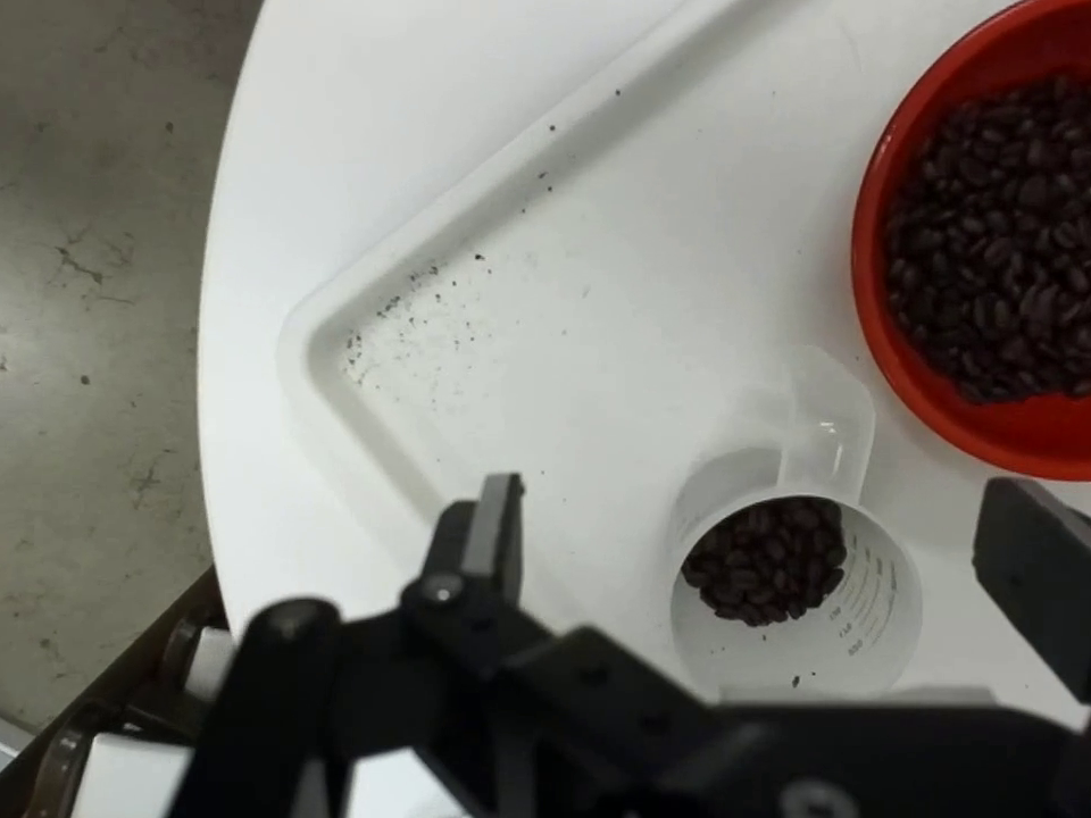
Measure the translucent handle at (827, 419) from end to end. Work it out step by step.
Physical span ~ 5.6 cm
Endpoints: (823, 490), (832, 357)
Apparent span = sqrt((832 - 823)**2 + (490 - 357)**2) = 133 px
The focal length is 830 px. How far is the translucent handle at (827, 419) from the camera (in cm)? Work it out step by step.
Distance = focal length * physical span / apparent span = 830 * 5.6 / 133 = 34.9 cm
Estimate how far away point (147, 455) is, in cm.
120.8
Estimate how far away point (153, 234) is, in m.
1.134
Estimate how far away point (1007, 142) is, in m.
0.301
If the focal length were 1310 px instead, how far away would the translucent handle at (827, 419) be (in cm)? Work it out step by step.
Distance = focal length * physical span / apparent span = 1310 * 5.6 / 133 = 55.2 cm
